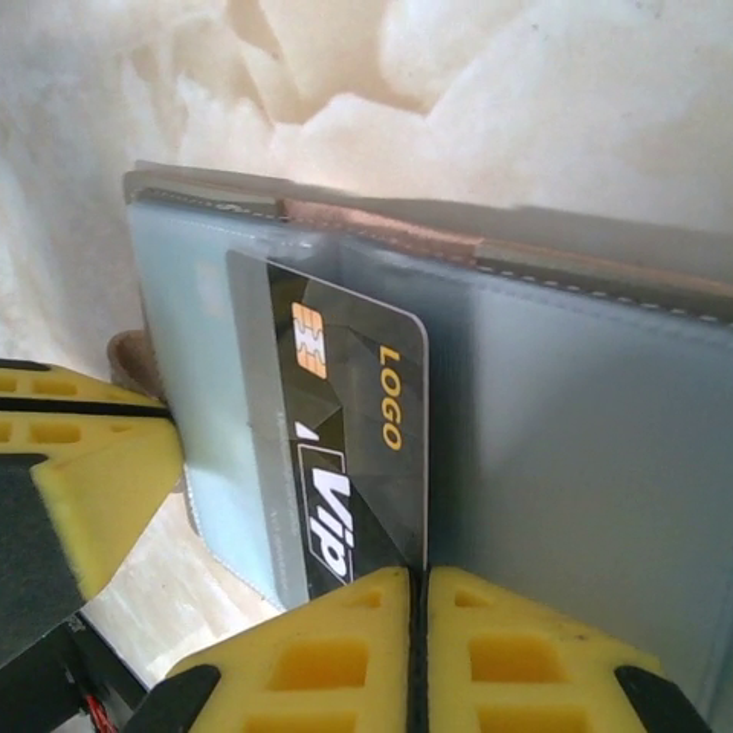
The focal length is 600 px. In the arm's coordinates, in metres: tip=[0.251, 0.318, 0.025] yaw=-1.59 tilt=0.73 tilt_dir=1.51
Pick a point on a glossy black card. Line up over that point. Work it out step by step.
Glossy black card: pixel (348, 460)
Spot straight below the gripper: (455, 571)
Offset right in the image ≈ -0.017 m
Offset up in the image ≈ 0.017 m
Image right, in the arm's axes = (cos(yaw), sin(yaw)) = (cos(-1.59), sin(-1.59)) = (-0.019, -1.000)
Image up, in the arm's axes = (-sin(yaw), cos(yaw)) = (1.000, -0.019)
Move = offset right · image right + offset up · image up = -0.017 · (-0.019, -1.000) + 0.017 · (1.000, -0.019) = (0.017, 0.017) m
Goal = tip + move = (0.251, 0.318) + (0.017, 0.017) = (0.268, 0.335) m
Length of the move = √(0.017² + 0.017²) = 0.024 m
Lined up to begin with (within 0.02 m)? 0.024 ≥ 0.02, so no
